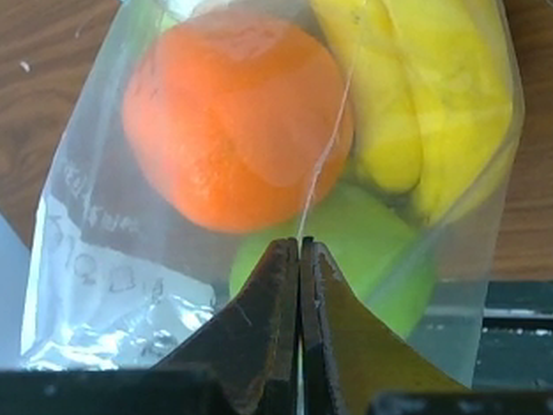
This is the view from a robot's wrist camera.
Input: From this photo, how wide is the orange? Measure in centimetres. Round it. Write numbers in words.
Output: Seven centimetres
Input: Estimate the camera's range to the green apple. Measure in centimetres. Round it. Write numbers in words.
Output: Twenty-five centimetres
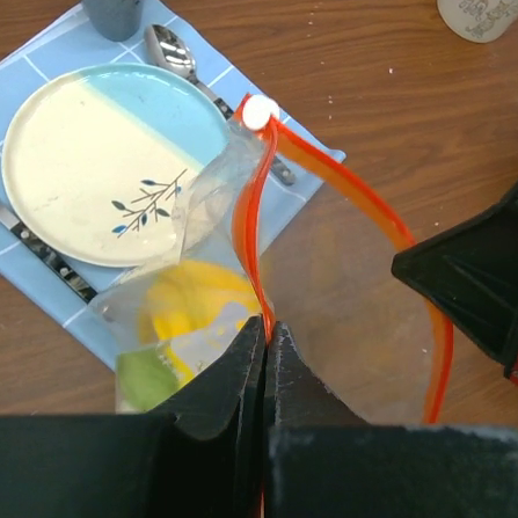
Input: From this photo, how wide is the plate? Measure in centimetres. Round it. Write numbers in words.
Output: Sixteen centimetres
Input: Estimate the camera's range to the spoon. Measure in centimetres. Round it. Write numbers in words.
Output: Forty-five centimetres
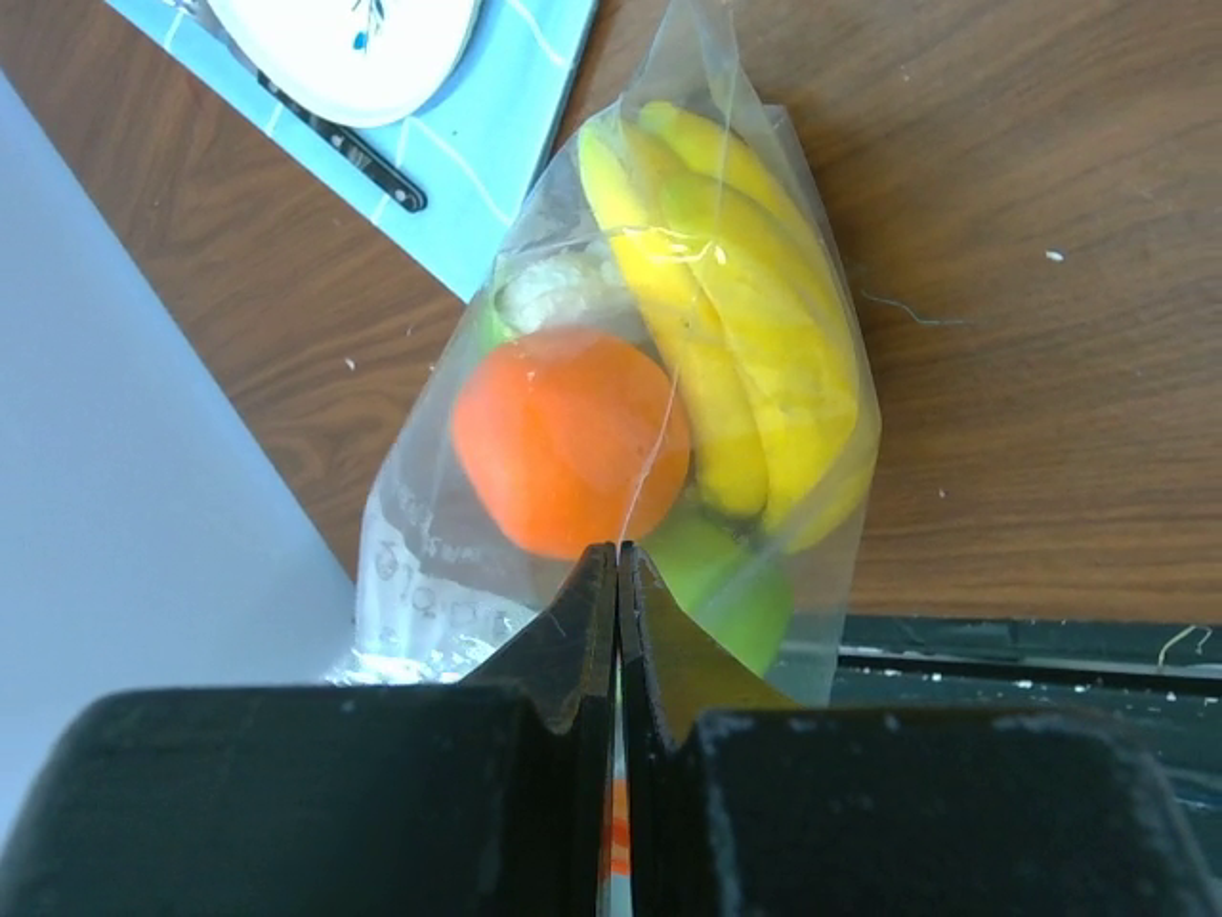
Input: Estimate the camera's range to the green apple located at column 736, row 593. Measure in centimetres. Round it. Write numbers in words.
Output: Twenty-five centimetres
